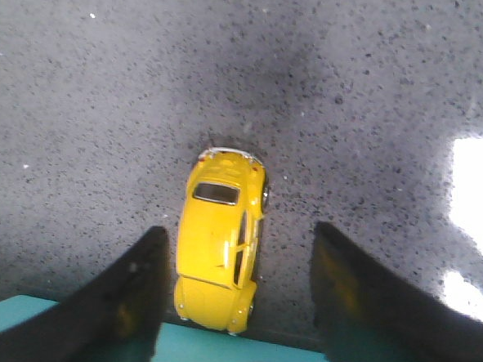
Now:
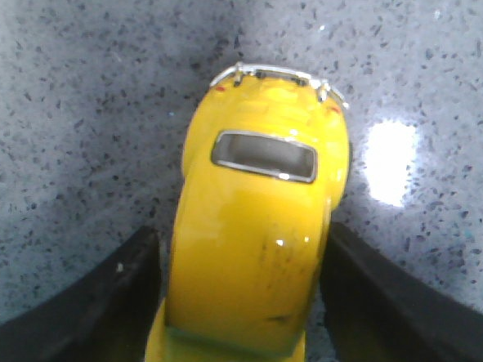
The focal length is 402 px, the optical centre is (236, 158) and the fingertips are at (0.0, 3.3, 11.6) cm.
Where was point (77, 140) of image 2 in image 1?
[139, 188]
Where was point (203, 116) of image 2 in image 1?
[193, 174]
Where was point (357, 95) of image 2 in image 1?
[269, 157]
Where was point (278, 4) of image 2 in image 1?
[226, 115]
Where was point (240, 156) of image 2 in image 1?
[205, 193]
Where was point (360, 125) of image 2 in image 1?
[272, 172]
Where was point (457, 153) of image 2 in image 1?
[322, 184]
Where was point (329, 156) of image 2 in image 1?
[249, 192]
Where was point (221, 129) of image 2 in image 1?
[198, 181]
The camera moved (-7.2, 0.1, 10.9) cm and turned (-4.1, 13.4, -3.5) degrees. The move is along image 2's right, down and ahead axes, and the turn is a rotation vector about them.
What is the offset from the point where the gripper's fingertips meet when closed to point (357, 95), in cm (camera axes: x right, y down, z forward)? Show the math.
Match in image 1: (269, 157)
Lens distortion: small
Corrected for the turn = (269, 157) rotated by (4.1, -13.4, 3.5) degrees = (175, 127)
Shift in x = 175 − 357 = -182 px
Pixels from centre = 175 − 236 = -61 px
Depth = (focal length × move right − pixels from centre × move ahead) / shift = (402 × (-7.2) − (-61) × 10.9) / (-182) = (-2894.4 − (-664.9)) / (-182) = -2229.5 / (-182) = 12.2 cm
Right of the camera = (x − centre x) × depth / focal length = (357 − 236) × 12.2 / 402 = 3.7 cm
Down from the camera = (y − centre y) × depth / focal length = (95 − 158) × 12.2 / 402 = -1.9 cm
From the fingertips = (right, down, depth) − fingertips = (3.7, -1.9, 12.2) − (0.0, 3.3, 11.6) = (3.7, -5.2, 0.6) cm
Between the fingers? no
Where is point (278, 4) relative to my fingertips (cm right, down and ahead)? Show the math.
Match in image 1: (226, 115)
Lens distortion: small
Corrected for the turn = (226, 115) rotated by (4.1, -13.4, 3.5) degrees = (133, 80)
Shift in x = 133 − 278 = -145 px
Pixels from centre = 133 − 236 = -103 px
Depth = (focal length × move right − pixels from centre × move ahead) / shift = (402 × (-7.2) − (-103) × 10.9) / (-145) = (-2894.4 − (-1122.7)) / (-145) = -1771.7 / (-145) = 12.2 cm
Right of the camera = (x − centre x) × depth / focal length = (278 − 236) × 12.2 / 402 = 1.3 cm
Down from the camera = (y − centre y) × depth / focal length = (4 − 158) × 12.2 / 402 = -4.7 cm
From the fingertips = (right, down, depth) − fingertips = (1.3, -4.7, 12.2) − (0.0, 3.3, 11.6) = (1.3, -8.0, 0.6) cm
Between the fingers? no
